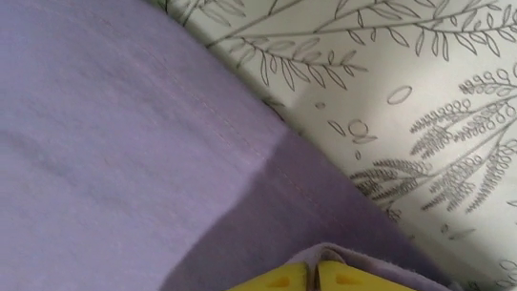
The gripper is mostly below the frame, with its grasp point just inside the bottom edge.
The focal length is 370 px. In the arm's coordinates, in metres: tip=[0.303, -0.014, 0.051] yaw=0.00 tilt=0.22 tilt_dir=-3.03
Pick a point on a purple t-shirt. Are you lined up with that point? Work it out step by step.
Purple t-shirt: pixel (113, 147)
Where the gripper would land: (335, 191)
Gap right in the picture ≈ -0.081 m
Gap up in the picture ≈ 0.011 m
Picture right, in the arm's axes = (cos(yaw), sin(yaw)) = (cos(0.00), sin(0.00)) = (1.000, 0.000)
Picture up, in the arm's axes = (-sin(yaw), cos(yaw)) = (0.000, 1.000)
Move = gap right × picture right + gap up × picture up = -0.081 × (1.000, 0.000) + 0.011 × (0.000, 1.000) = (-0.081, 0.011) m
New position = tip + move = (0.303, -0.014) + (-0.081, 0.011) = (0.222, -0.003) m
Distance to move = √((-0.081)² + 0.011²) = 0.082 m
Lined up (within 0.02 m)? 0.082 ≥ 0.02, so no
